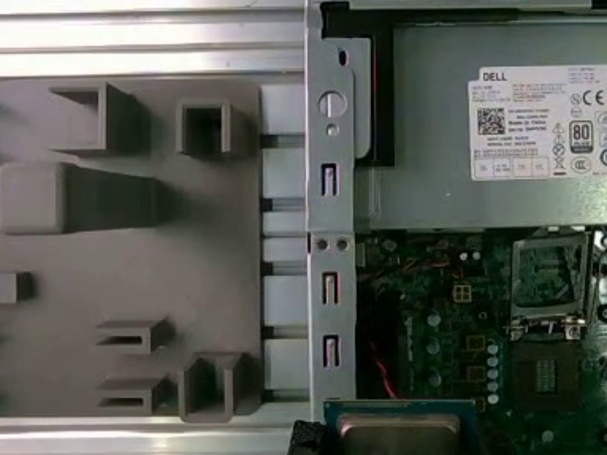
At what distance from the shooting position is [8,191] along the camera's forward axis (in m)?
0.259

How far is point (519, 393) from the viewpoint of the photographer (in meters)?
0.367

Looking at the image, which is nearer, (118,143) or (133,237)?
(118,143)

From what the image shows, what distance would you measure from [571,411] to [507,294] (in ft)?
0.264

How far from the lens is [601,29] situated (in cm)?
22.3

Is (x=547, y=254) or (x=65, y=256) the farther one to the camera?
(x=65, y=256)

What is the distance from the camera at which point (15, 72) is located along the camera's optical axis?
410mm

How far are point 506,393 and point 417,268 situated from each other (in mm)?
93

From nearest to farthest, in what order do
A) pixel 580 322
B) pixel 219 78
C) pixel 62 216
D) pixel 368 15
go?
pixel 368 15 < pixel 62 216 < pixel 580 322 < pixel 219 78

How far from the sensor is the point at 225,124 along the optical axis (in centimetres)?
35.4

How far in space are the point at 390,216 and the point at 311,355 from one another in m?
0.058

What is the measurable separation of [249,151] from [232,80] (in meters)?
0.047

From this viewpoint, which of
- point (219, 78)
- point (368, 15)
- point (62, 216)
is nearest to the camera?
point (368, 15)

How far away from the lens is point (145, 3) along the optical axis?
40.1 cm

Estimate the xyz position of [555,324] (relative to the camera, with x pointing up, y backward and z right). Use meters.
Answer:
(-0.058, -0.364, 0.150)

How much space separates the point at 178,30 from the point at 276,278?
168 millimetres

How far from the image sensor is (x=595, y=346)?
1.194 feet

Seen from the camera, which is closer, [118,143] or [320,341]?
[320,341]

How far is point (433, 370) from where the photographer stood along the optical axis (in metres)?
0.373

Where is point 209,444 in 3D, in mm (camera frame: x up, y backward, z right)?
(-135, -402, -57)

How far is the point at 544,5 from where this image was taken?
21.6 centimetres

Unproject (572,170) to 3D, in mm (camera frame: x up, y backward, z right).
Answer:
(21, -226, 101)

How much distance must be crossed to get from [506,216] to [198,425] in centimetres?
25.7
